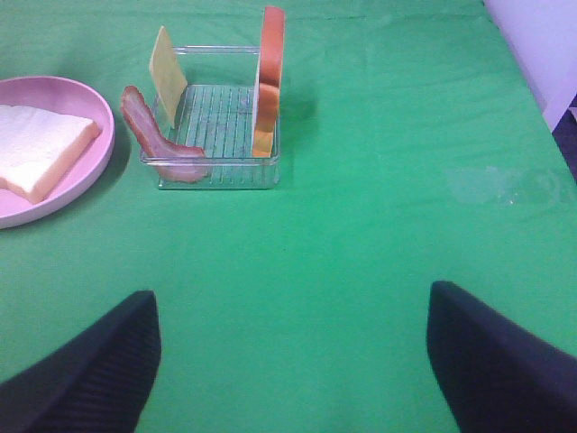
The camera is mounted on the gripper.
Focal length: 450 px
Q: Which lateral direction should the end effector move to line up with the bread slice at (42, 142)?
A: left
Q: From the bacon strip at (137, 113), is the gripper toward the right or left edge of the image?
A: right
